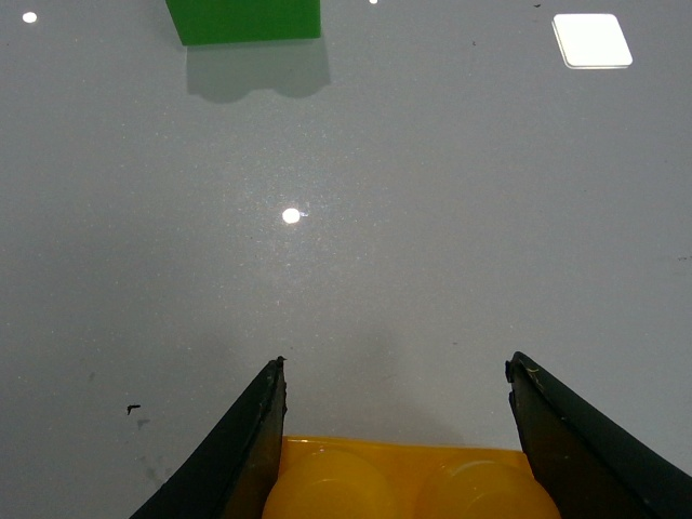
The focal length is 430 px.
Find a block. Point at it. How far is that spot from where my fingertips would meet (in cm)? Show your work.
Where the fingertips would meet: pixel (383, 357), depth ≈ 10.2 cm
Block: pixel (407, 482), depth ≈ 8.0 cm
Forward = object depth − fingertip depth = 8.0 − 10.2 = -2.2 cm
Right of the fingertips ≈ 0.3 cm
Down from the fingertips ≈ 1.9 cm
Total distance = √(forward² + right² + down²) = √((-2.2)² + 0.3² + 1.9²) = 2.9 cm
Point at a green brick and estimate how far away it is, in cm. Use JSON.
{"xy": [244, 21], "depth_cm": 18.6}
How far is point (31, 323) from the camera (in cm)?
14.6
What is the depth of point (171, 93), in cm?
18.6
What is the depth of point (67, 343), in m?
0.144
